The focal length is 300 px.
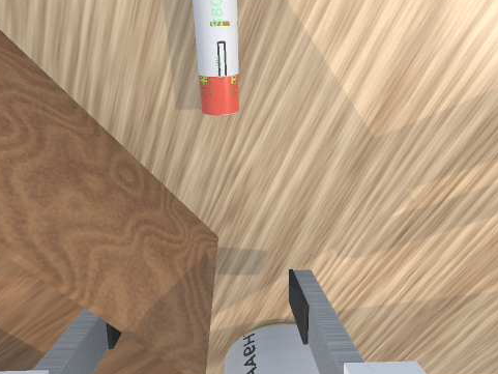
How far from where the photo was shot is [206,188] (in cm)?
13.4

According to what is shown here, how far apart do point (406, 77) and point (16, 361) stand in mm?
271

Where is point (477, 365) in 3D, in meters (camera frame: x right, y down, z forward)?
(0.150, 0.117, 0.203)

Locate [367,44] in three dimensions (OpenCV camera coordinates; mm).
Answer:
(42, -52, 109)

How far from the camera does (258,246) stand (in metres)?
0.151

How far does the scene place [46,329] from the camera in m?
0.172

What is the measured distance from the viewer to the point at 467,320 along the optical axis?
0.596 ft

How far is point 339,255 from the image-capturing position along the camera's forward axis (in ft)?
0.509

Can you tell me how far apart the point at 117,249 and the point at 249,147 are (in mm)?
65

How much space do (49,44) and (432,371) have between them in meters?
0.281

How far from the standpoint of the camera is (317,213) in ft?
0.468

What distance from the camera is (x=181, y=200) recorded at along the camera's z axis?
5.38 inches

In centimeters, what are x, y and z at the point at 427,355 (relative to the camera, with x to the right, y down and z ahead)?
(11.4, 10.9, 19.7)

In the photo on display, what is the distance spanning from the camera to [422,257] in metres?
0.158

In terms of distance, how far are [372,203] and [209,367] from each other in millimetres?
151

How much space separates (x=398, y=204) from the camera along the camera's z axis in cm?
14.2
